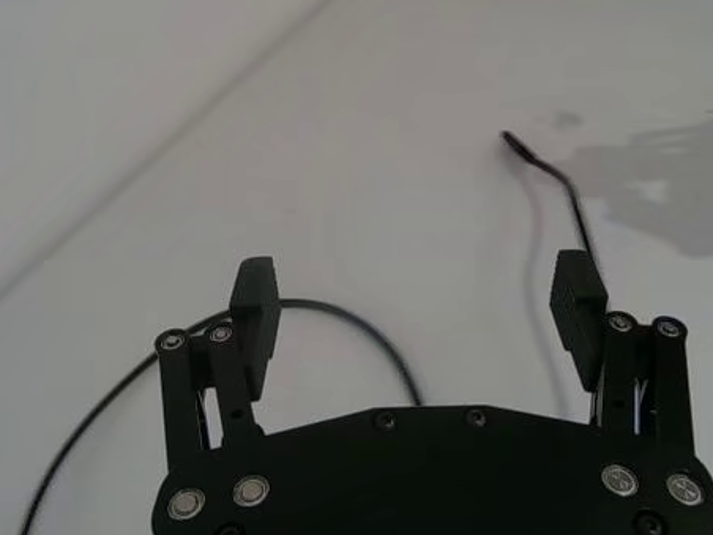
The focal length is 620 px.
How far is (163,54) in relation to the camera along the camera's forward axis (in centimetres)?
47.6

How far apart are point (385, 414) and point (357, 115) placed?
39.9cm

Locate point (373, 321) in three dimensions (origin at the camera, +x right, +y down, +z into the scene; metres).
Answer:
(0.009, 0.028, 0.336)

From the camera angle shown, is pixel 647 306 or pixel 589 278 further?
pixel 647 306

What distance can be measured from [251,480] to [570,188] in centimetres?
31.0

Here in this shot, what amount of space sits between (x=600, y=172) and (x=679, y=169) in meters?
0.046

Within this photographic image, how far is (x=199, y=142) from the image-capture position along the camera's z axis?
0.509 meters

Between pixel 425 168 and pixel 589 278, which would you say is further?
pixel 425 168

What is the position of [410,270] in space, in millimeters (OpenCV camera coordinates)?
(32, 1, 357)

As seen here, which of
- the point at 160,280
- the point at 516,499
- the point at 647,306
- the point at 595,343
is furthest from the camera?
the point at 160,280

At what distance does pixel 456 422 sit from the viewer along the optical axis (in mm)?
108

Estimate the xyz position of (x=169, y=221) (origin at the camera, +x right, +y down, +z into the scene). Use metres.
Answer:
(-0.131, -0.033, 0.447)

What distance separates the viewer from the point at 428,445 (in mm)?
104

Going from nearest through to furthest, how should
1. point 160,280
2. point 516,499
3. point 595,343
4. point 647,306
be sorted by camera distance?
point 516,499 < point 595,343 < point 647,306 < point 160,280

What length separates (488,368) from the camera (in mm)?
297

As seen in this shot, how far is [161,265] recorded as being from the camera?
0.413m

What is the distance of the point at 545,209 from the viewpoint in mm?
362

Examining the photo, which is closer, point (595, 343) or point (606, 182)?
point (595, 343)

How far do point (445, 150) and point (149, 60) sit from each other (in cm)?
23.5

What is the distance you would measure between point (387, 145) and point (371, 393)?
20.6 centimetres

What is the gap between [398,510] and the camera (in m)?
0.094

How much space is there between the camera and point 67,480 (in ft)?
1.051

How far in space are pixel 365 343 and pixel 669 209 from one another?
0.188m
